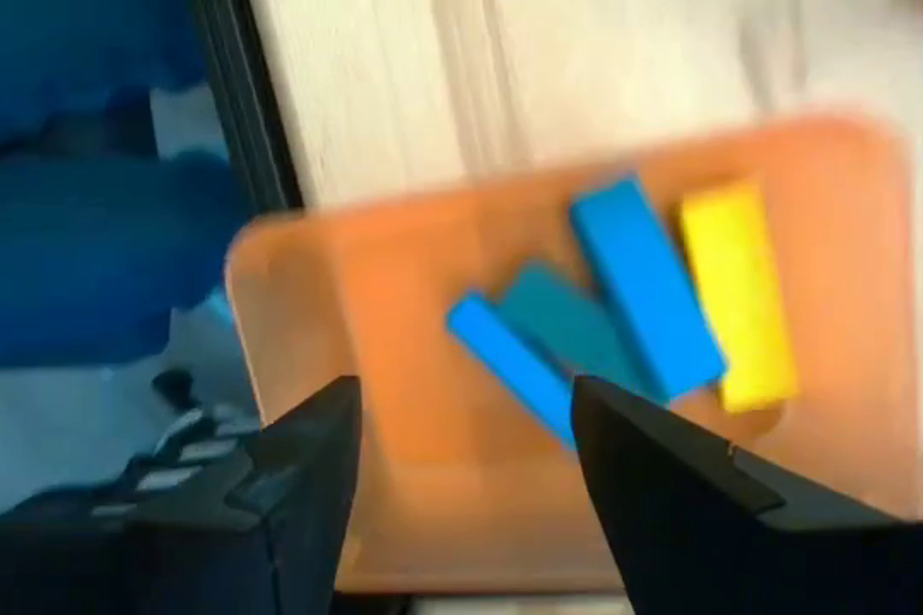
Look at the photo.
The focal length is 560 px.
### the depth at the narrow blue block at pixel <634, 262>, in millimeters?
182

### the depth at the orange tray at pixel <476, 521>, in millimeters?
249

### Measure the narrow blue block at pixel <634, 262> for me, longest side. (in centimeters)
7.3

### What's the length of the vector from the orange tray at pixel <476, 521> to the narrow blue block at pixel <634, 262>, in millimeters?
138

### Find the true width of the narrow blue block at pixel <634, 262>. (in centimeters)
2.4

